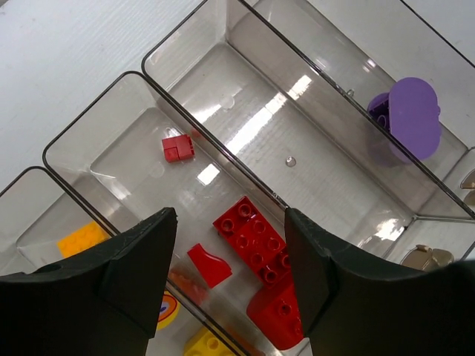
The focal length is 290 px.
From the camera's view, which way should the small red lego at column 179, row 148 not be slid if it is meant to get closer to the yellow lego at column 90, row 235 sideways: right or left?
Right
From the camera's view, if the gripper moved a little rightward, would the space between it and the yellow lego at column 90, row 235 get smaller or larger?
Larger
